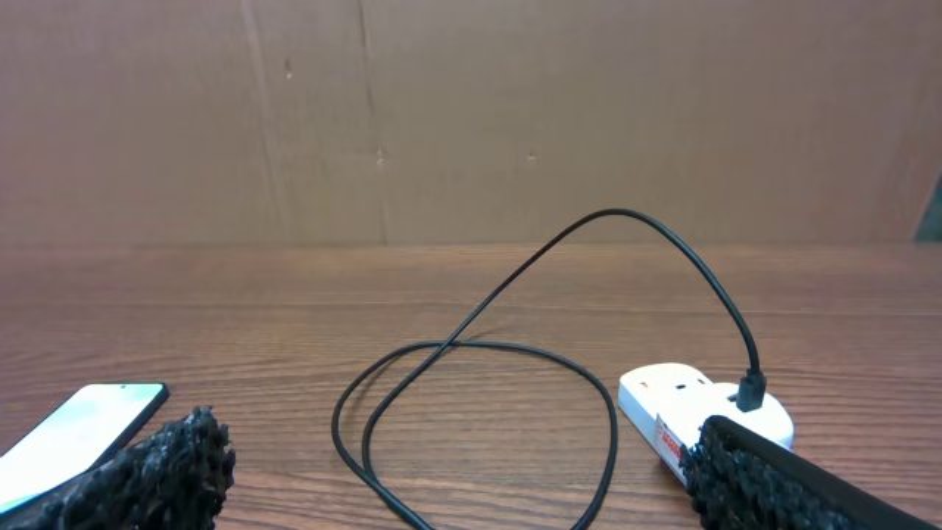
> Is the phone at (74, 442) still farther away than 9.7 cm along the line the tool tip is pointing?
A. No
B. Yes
B
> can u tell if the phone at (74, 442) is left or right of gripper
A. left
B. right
A
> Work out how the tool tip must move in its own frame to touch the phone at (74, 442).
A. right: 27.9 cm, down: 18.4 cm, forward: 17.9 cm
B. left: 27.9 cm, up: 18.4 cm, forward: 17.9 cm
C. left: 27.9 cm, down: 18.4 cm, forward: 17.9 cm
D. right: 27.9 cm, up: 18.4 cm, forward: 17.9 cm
C
